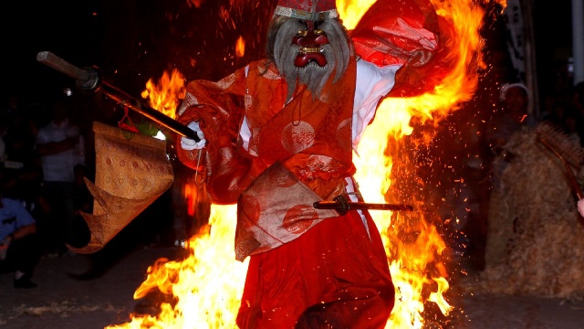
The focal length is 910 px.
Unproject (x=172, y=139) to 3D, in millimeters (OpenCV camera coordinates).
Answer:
(-653, -138, 5016)

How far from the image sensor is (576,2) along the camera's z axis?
1302 centimetres

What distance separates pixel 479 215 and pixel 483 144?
829 mm

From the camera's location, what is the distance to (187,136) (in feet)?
15.3

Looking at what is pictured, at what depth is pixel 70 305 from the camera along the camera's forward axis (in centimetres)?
819

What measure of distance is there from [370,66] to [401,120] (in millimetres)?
1098

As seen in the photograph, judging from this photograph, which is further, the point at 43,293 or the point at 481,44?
the point at 43,293

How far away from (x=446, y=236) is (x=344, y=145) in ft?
17.7

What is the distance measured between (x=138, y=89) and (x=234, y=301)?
23.9ft

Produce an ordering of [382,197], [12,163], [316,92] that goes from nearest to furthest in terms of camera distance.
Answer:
[316,92] < [382,197] < [12,163]

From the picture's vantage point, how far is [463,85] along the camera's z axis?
493cm

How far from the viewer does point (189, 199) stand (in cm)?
1029

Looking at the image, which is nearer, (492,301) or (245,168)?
(245,168)

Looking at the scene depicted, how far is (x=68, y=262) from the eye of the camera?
10406mm

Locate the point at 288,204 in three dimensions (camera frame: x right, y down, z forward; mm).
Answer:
(-16, 195, 4496)

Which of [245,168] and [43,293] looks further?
[43,293]

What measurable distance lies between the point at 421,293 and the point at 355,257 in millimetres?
1398

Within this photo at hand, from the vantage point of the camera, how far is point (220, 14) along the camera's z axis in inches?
433

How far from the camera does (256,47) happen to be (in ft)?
30.2

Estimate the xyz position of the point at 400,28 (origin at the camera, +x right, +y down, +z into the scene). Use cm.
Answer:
(58, -73, 495)

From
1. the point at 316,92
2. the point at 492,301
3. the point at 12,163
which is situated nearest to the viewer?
the point at 316,92

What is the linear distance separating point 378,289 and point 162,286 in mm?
2420

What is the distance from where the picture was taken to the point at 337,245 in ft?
14.6
